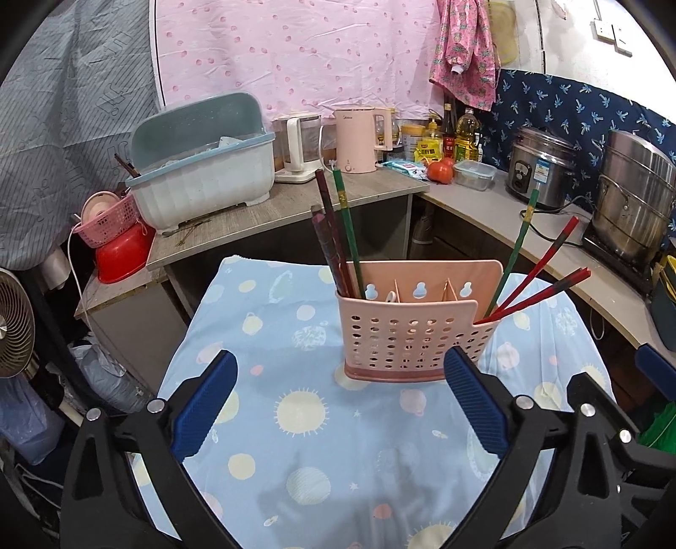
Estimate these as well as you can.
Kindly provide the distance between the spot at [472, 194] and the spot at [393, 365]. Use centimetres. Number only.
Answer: 71.2
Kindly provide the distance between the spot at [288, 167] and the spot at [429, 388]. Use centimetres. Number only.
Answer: 77.8
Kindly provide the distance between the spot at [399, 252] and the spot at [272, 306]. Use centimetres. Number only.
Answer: 65.5
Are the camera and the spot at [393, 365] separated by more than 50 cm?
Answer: no
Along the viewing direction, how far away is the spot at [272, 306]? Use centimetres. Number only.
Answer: 42.7
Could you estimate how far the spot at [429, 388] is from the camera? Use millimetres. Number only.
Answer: 303
